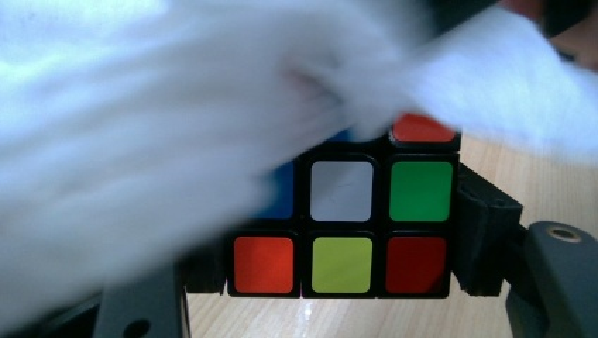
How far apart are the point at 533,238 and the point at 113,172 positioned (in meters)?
0.090

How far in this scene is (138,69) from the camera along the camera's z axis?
6.1 centimetres

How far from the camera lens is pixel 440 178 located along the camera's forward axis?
76mm

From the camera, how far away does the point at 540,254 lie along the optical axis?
2.42 inches

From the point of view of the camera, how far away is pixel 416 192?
0.251 feet

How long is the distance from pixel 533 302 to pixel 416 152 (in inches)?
1.55

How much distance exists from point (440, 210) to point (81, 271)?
0.270 ft

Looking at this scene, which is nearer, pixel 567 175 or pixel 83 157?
pixel 83 157

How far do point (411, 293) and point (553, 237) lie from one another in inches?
1.40

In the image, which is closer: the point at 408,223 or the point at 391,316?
the point at 408,223

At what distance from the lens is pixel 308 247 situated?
0.079 m

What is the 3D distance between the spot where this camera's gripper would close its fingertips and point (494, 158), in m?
0.215

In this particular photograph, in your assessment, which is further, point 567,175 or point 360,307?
point 567,175

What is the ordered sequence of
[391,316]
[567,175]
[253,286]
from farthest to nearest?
[567,175] > [391,316] > [253,286]

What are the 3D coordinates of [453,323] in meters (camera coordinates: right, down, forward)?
(0.082, 0.082, 0.162)

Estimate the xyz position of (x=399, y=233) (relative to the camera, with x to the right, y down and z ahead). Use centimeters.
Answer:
(2.6, 1.6, 7.8)

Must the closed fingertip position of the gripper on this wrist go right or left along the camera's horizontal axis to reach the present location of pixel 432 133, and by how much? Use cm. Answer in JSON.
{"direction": "right", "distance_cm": 2.2}

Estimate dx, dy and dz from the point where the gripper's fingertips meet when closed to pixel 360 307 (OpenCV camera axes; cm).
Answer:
(2.5, 7.7, 6.3)

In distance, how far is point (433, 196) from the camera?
0.077 m

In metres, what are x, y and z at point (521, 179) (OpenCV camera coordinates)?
(0.173, 0.008, 0.236)

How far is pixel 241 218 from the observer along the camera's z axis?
77mm

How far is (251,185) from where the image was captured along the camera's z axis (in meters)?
0.074

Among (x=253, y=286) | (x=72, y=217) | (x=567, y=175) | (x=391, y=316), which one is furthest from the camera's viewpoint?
(x=567, y=175)

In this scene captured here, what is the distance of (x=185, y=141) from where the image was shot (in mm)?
64

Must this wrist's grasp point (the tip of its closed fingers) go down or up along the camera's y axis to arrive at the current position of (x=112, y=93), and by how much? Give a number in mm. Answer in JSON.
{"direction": "up", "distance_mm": 17}
